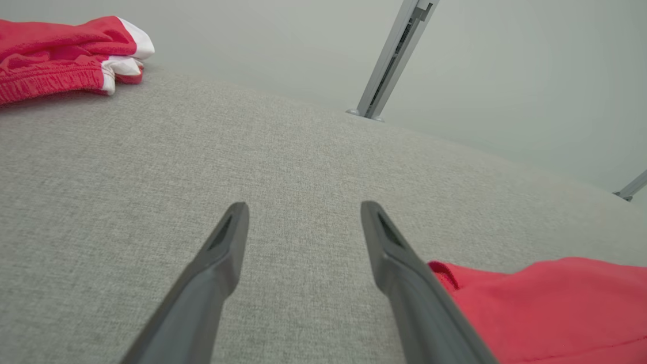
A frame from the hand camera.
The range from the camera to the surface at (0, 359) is 93 millimetres.
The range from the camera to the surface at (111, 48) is 255 millimetres.
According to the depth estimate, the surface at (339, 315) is 149 millimetres from the camera.
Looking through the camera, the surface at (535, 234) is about 270 millimetres away.
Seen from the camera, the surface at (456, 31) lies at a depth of 597 millimetres.
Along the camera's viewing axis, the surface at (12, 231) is 125 millimetres out.
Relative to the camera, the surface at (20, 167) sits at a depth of 151 millimetres.
